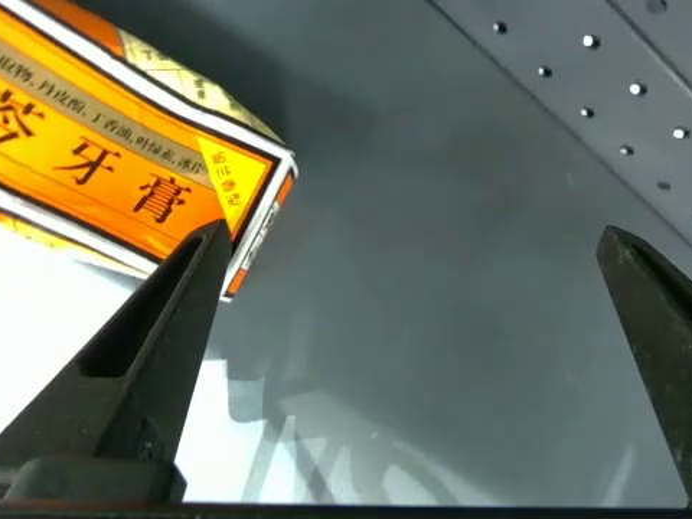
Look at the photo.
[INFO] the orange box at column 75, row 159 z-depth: 14.5 cm
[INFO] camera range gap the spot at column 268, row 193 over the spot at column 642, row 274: 6.0 cm
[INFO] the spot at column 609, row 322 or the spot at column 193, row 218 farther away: the spot at column 609, row 322
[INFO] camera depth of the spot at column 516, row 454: 19.4 cm
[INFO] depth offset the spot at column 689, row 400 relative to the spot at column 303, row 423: -9.6 cm
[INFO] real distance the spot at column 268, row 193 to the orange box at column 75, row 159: 5.7 cm
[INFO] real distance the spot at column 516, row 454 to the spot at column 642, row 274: 12.5 cm
